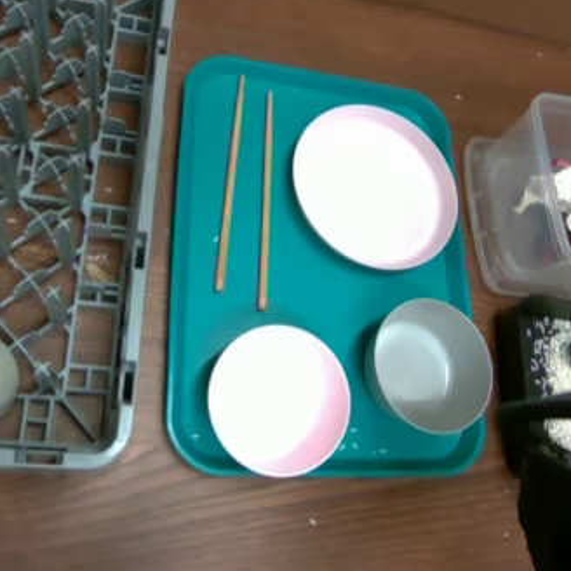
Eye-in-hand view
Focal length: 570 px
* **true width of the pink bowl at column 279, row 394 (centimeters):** 11.6
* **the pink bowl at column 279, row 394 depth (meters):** 0.479
